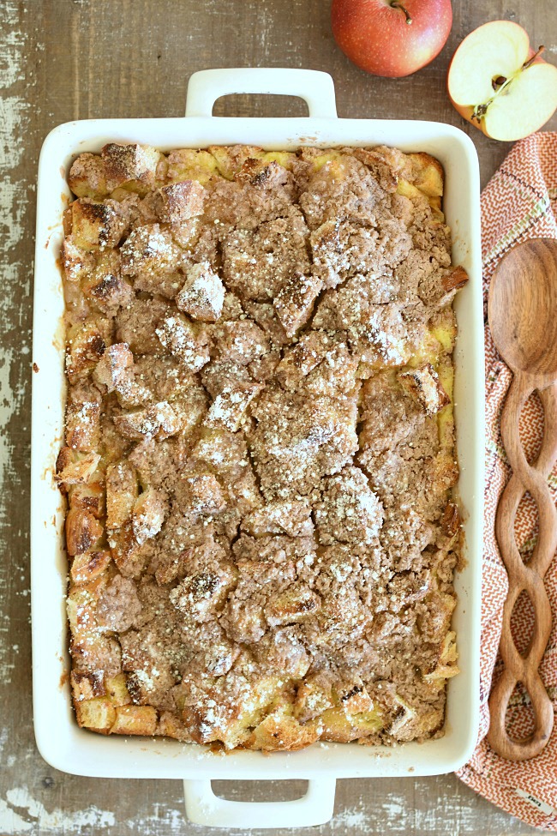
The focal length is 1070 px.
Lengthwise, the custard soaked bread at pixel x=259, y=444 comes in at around 12.8 inches.
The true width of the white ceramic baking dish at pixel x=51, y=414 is 9.5 inches.
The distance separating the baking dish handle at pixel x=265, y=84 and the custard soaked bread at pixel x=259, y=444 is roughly 7.7 inches.
